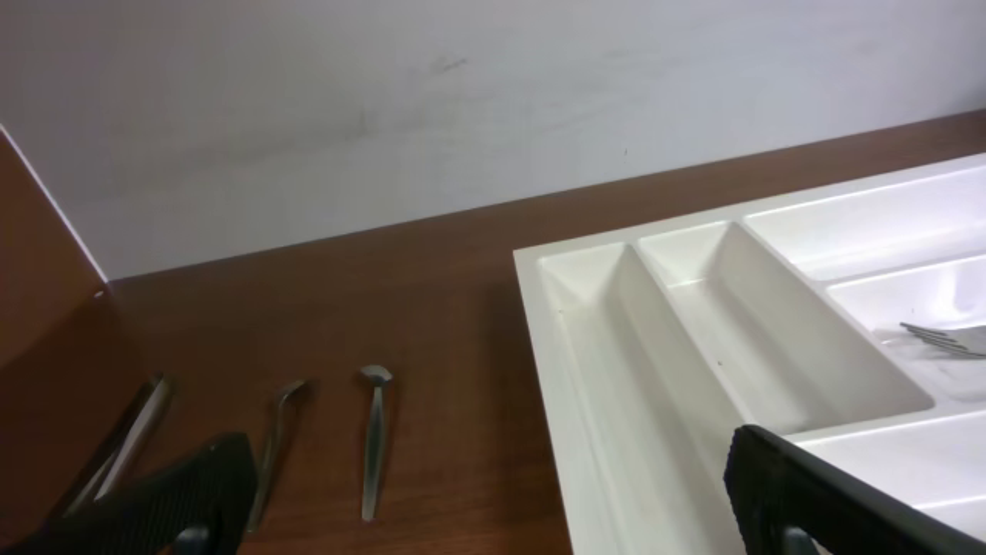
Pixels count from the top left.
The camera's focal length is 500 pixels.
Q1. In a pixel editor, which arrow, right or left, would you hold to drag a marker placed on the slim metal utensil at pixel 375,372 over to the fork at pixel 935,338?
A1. right

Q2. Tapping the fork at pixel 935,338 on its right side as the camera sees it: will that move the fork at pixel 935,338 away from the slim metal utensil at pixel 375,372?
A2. no

